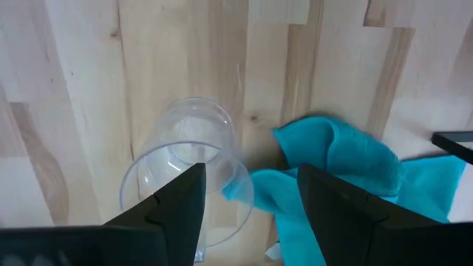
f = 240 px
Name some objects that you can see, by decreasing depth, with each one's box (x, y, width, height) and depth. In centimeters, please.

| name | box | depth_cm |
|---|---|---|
| turquoise cloth | [251, 117, 215, 149] | 24.5 |
| black plastic part | [431, 132, 42, 32] | 21.4 |
| clear plastic cup | [120, 98, 133, 164] | 19.4 |

